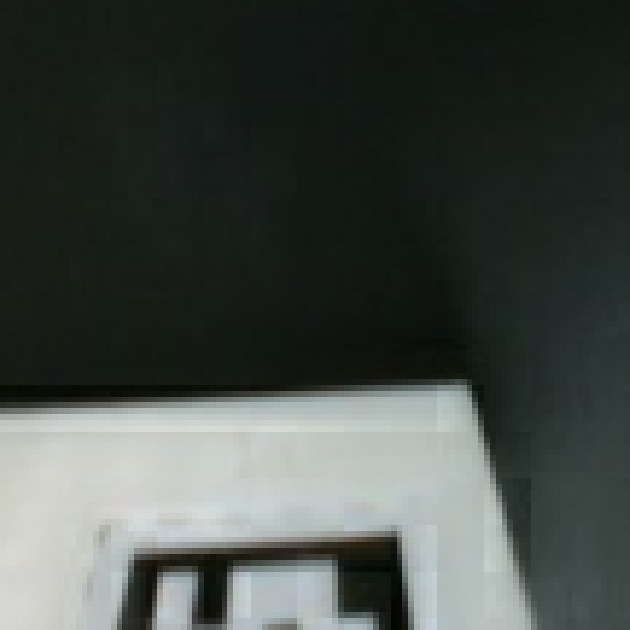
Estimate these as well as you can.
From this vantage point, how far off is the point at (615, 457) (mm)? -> ~93 millimetres
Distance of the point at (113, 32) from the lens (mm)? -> ~81 millimetres
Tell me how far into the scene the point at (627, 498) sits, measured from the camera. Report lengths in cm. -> ~9.4 centimetres
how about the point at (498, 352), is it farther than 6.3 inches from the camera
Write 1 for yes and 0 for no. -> 0
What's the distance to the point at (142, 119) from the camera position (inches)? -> ~3.3 inches
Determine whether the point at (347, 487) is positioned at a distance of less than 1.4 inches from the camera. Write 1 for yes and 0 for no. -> 0
